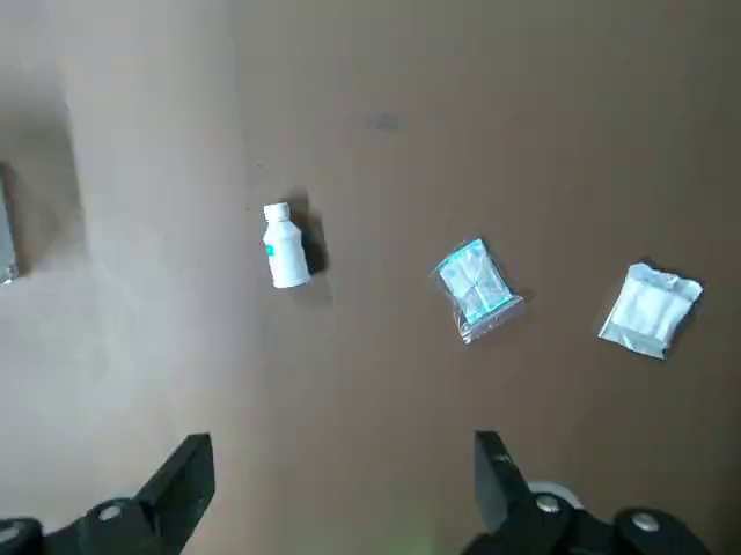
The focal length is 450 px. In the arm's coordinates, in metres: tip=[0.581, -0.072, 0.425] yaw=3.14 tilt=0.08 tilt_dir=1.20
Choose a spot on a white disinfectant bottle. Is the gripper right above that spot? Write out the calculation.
White disinfectant bottle: at (281, 237)
Going straight down, the gripper lands at: (376, 258)
Gap right in the picture ~ -0.110 m
Gap up in the picture ~ 0.032 m
Picture right, in the arm's axes = (cos(yaw), sin(yaw)) = (cos(3.14), sin(3.14)) = (-1.000, 0.002)
Picture up, in the arm's axes = (-sin(yaw), cos(yaw)) = (-0.002, -1.000)
Move = gap right * picture right + gap up * picture up = -0.110 * (-1.000, 0.002) + 0.032 * (-0.002, -1.000) = (0.110, -0.032) m
Target = tip + move = (0.581, -0.072) + (0.110, -0.032) = (0.691, -0.104) m
Length of the move = sqrt(0.110**2 + (-0.032)**2) = 0.115 m
Lined up (within 0.02 m)? 0.115 >= 0.02, so no
